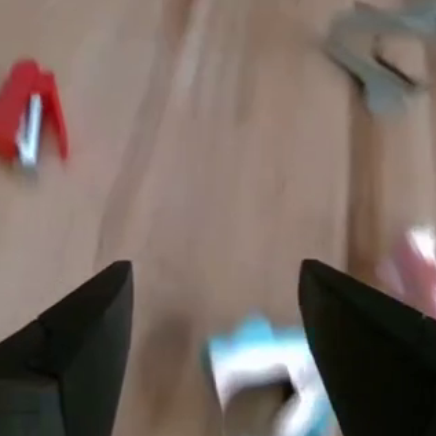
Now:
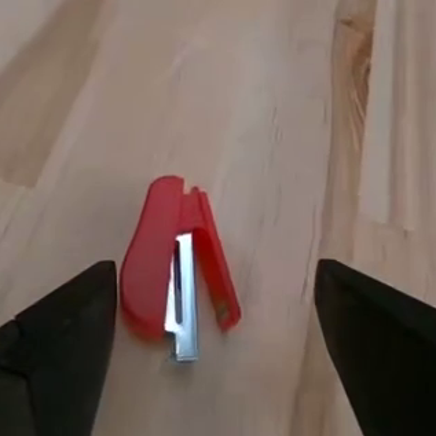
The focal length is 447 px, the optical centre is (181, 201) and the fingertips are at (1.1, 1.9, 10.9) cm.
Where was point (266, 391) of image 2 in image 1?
[89, 195]
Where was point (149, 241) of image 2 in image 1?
[10, 95]
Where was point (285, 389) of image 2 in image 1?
[102, 195]
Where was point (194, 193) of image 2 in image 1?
[46, 73]
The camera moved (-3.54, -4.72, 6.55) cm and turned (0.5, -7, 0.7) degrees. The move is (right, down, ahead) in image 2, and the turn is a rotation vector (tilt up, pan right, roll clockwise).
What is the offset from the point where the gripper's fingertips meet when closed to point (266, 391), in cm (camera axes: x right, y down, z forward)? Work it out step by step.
Same point in image 1: (89, 195)
Lens distortion: small
With the camera's turn undone = (89, 195) rotated by (-0.5, 7, -0.7) degrees = (145, 200)
Parallax in y = 200 - 391 = -191 px
Pixels from centre = 200 - 201 = -1 px
Depth = (focal length × move down - pixels from centre × move ahead) / parallax = (447 × (-4.72) - (-1) × 6.55) / (-191) = (-2109.84 - (-6.55)) / (-191) = -2103.29 / (-191) = 11.0 cm
Right of the camera = (x - centre x) × depth / focal length = (266 - 181) × 11.0 / 447 = 2.1 cm
Down from the camera = (y - centre y) × depth / focal length = (391 - 201) × 11.0 / 447 = 4.7 cm
From the fingertips = (right, down, depth) - fingertips = (2.1, 4.7, 11.0) - (1.1, 1.9, 10.9) = (1.0, 2.8, 0.1) cm
If I closed now, would that point be between the fingertips? no
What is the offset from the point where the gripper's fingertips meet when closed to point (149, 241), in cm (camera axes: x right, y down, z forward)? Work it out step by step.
Same point in image 1: (10, 95)
Lens distortion: small
With the camera's turn undone = (10, 95) rotated by (-0.5, 7, -0.7) degrees = (69, 105)
Parallax in y = 105 - 241 = -136 px
Pixels from centre = 105 - 201 = -96 px
Depth = (focal length × move down - pixels from centre × move ahead) / parallax = (447 × (-4.72) - (-96) × 6.55) / (-136) = (-2109.84 - (-628.8)) / (-136) = -1481.04 / (-136) = 10.9 cm
Right of the camera = (x - centre x) × depth / focal length = (149 - 181) × 10.9 / 447 = -0.8 cm
Down from the camera = (y - centre y) × depth / focal length = (241 - 201) × 10.9 / 447 = 1.0 cm
From the fingertips = (right, down, depth) - fingertips = (-0.8, 1.0, 10.9) - (1.1, 1.9, 10.9) = (-1.9, -0.9, 0.0) cm
If I closed now, would that point be between the fingertips? yes
